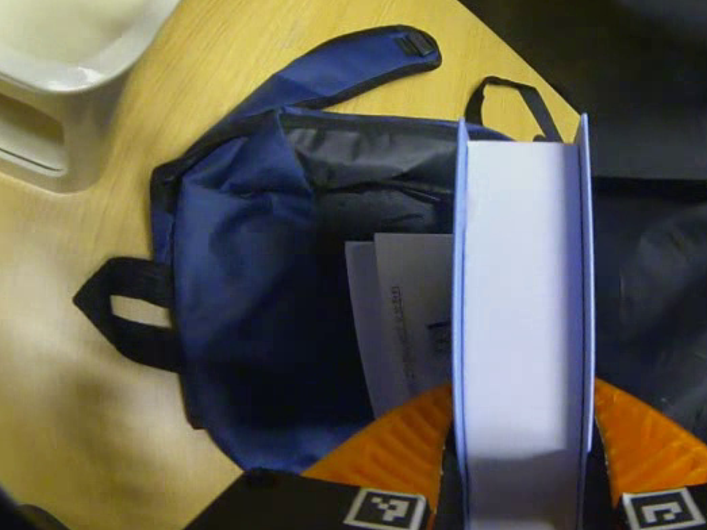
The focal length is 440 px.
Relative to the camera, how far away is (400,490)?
90 mm

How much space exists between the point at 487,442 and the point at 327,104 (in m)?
0.28

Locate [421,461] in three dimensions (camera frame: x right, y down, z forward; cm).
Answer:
(1.2, 5.8, 10.2)

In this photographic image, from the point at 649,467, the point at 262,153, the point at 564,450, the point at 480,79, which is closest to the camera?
the point at 649,467

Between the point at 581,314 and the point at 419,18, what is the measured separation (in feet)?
1.36

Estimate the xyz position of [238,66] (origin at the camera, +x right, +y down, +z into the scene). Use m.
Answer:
(-0.098, -0.153, 0.280)

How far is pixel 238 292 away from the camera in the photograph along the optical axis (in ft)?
0.77

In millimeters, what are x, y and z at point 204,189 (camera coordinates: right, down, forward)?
(-85, -41, 225)

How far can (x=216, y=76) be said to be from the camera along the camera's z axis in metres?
0.27

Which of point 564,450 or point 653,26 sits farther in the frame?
point 653,26

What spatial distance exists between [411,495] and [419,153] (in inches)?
8.81

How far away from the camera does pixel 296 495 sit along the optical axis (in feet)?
0.27

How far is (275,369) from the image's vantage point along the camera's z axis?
0.805ft

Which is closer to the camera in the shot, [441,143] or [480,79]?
[441,143]

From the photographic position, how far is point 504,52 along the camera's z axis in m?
0.45

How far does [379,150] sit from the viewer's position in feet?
0.82

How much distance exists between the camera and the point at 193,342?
0.729 ft

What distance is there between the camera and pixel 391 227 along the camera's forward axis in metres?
0.28

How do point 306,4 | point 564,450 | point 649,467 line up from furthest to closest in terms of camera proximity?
point 306,4
point 564,450
point 649,467

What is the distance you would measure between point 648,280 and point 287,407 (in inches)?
8.41

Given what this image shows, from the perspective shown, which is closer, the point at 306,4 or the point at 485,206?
the point at 485,206

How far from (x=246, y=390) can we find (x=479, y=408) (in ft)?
0.53

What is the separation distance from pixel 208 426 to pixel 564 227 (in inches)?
8.81
